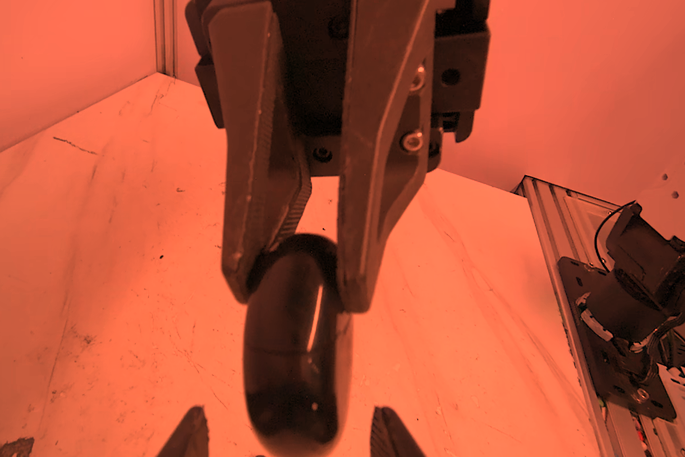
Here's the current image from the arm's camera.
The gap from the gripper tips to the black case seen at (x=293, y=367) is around 0.029 m.
